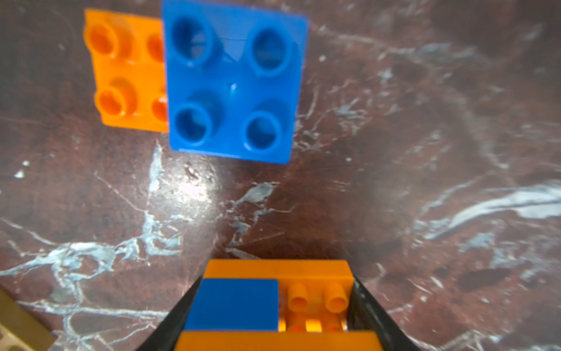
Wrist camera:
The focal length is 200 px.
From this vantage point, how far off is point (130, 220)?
About 9.2 centimetres.
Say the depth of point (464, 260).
About 10.2 centimetres.
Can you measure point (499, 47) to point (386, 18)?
About 4.4 centimetres.
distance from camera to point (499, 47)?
About 7.1 centimetres.
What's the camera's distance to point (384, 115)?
About 7.8 centimetres.
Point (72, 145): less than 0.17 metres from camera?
Yes.
